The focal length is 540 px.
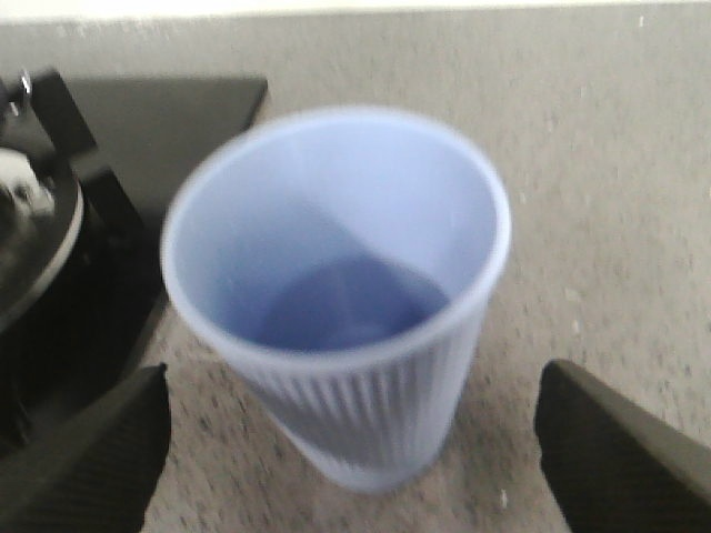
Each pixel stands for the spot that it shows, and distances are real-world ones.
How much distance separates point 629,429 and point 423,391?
0.182ft

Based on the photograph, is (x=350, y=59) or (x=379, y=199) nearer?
(x=379, y=199)

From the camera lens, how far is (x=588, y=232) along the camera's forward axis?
0.262 meters

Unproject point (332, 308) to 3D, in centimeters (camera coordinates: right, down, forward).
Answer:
(-1.0, 2.0, 20.1)

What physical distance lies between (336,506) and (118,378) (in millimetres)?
106

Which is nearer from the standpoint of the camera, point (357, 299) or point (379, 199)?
point (379, 199)

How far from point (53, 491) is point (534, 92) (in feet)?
1.106

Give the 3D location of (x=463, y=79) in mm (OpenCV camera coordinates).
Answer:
(68, -116, 359)

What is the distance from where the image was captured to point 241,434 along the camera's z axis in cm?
20.8

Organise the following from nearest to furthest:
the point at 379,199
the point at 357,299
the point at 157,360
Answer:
the point at 379,199 → the point at 357,299 → the point at 157,360

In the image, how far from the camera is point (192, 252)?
0.447ft

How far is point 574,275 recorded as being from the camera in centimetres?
24.5

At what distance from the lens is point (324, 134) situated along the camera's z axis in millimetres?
162

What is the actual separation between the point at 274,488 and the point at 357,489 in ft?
0.098

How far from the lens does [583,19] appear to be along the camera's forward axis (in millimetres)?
394

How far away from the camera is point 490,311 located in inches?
9.30

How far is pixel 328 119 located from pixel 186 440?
134mm

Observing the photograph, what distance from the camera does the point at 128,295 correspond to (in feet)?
0.839

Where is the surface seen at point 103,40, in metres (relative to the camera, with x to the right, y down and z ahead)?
(-0.209, -0.175, 0.448)

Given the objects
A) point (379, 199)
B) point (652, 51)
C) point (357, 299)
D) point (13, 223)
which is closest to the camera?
point (379, 199)

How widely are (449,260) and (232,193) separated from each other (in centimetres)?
6.7

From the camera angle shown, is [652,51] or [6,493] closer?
[6,493]

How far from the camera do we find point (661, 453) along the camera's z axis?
0.072 metres
